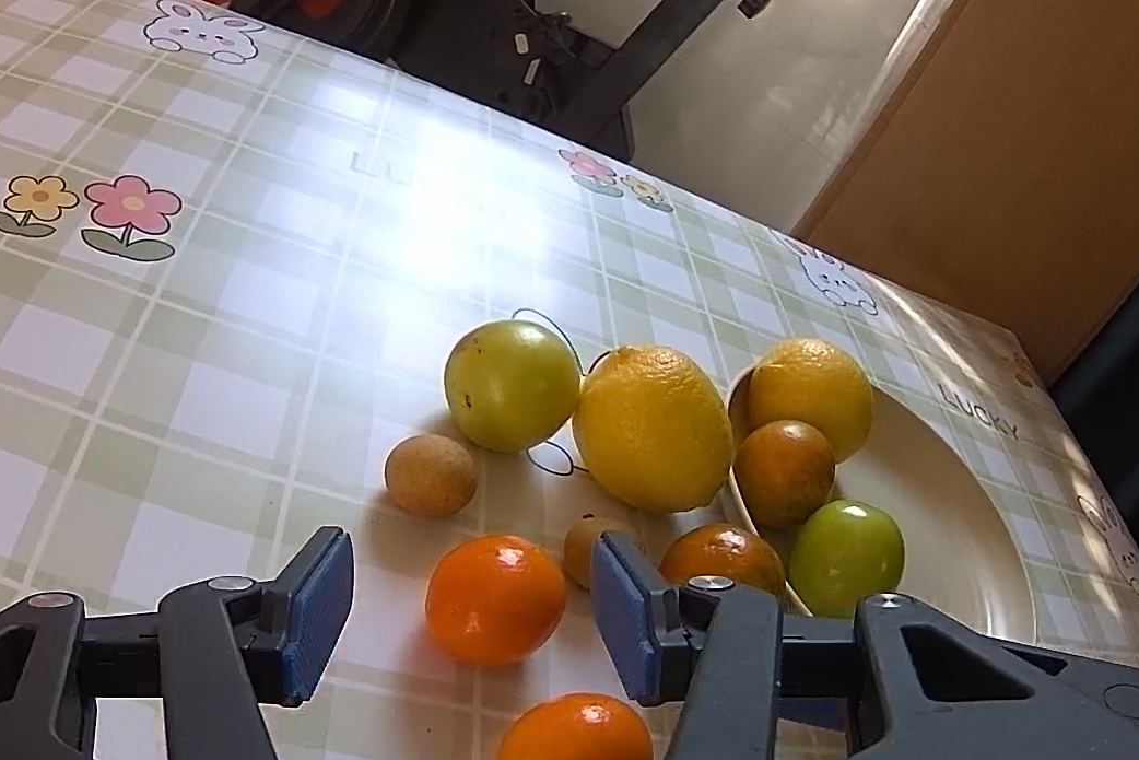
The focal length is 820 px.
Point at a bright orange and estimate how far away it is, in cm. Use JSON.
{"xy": [495, 600], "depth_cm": 21.4}
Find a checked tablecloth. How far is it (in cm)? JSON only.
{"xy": [50, 382], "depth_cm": 23.8}
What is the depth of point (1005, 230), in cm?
64.8
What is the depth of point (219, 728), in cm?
6.8
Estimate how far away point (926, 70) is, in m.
0.623
